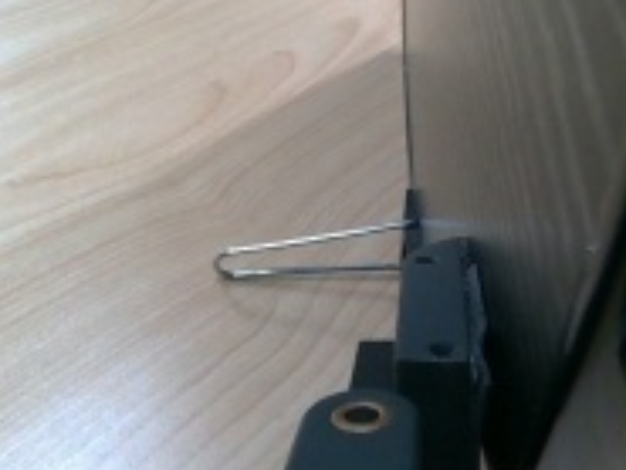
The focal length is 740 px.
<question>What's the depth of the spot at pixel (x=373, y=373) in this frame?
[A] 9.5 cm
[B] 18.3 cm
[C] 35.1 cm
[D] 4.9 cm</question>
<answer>A</answer>
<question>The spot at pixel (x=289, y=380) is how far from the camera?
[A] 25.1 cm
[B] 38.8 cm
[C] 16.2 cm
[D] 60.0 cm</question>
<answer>A</answer>
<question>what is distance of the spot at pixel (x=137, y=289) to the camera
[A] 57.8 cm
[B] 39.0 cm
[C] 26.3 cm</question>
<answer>C</answer>
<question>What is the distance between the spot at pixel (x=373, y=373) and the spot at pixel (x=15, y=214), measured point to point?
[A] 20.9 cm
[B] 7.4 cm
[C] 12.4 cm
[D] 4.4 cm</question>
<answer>A</answer>
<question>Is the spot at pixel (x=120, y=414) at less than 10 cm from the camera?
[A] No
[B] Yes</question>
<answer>A</answer>
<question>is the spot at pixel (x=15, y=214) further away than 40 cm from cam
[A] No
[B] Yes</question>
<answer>A</answer>
